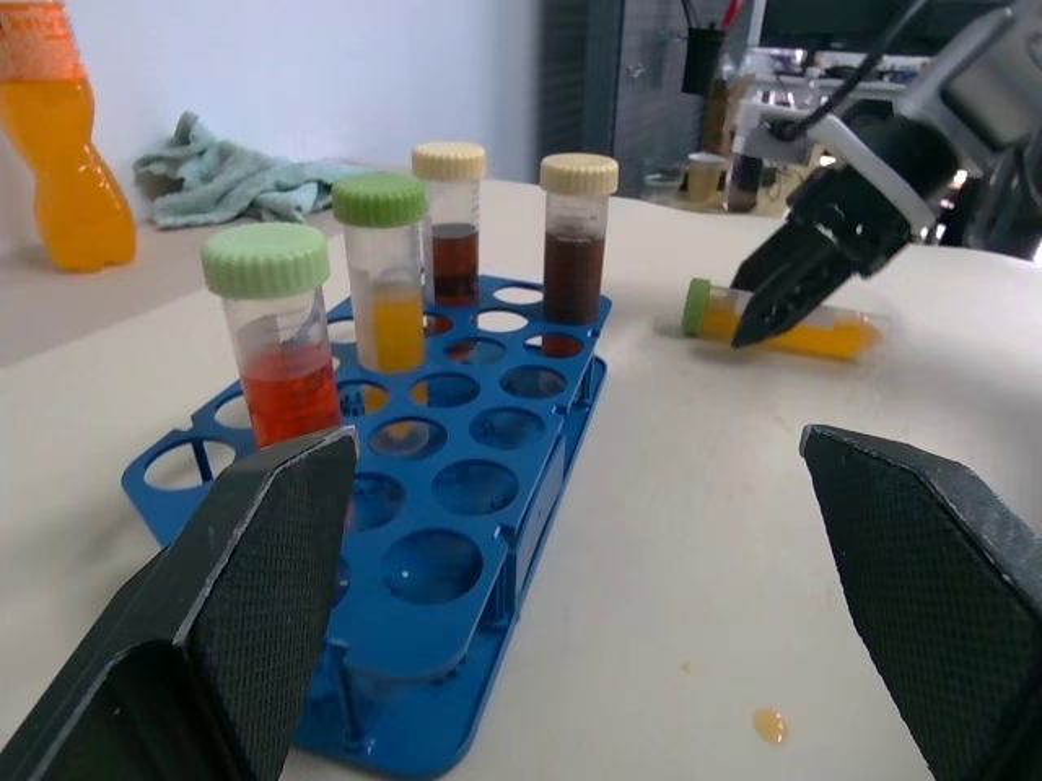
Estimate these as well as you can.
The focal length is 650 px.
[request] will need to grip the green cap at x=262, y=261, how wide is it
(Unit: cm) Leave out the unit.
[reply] 3.3
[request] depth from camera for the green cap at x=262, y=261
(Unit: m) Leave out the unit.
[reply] 0.173
